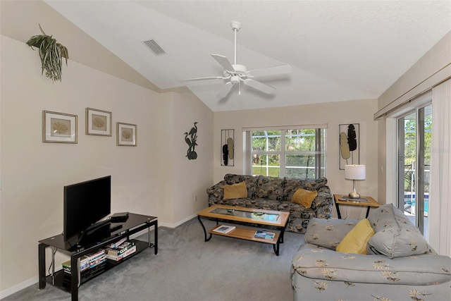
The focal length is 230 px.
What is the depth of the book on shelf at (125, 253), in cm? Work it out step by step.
Edges: (106, 255), (135, 251)
True size ≈ 36.2 cm
Apparent size = √((135 - 106)² + (255 - 251)²) = 29 px
Distance = focal length × true size / apparent size = 230 × 36.2 / 29 = 287.1 cm
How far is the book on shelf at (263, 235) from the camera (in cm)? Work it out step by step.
Edges: (255, 233), (274, 236)
True size ≈ 28.4 cm
Apparent size = √((274 - 255)² + (236 - 233)²) = 19 px
Distance = focal length × true size / apparent size = 230 × 28.4 / 19 = 343.8 cm
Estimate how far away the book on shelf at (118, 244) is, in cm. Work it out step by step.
Edges: (107, 248), (127, 239)
True size ≈ 27.7 cm
Apparent size = √((127 - 107)² + (248 - 239)²) = 22 px
Distance = focal length × true size / apparent size = 230 × 27.7 / 22 = 289.6 cm
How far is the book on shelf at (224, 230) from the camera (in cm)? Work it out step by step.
Edges: (213, 231), (235, 227)
True size ≈ 35.3 cm
Apparent size = √((235 - 213)² + (231 - 227)²) = 22 px
Distance = focal length × true size / apparent size = 230 × 35.3 / 22 = 369.0 cm
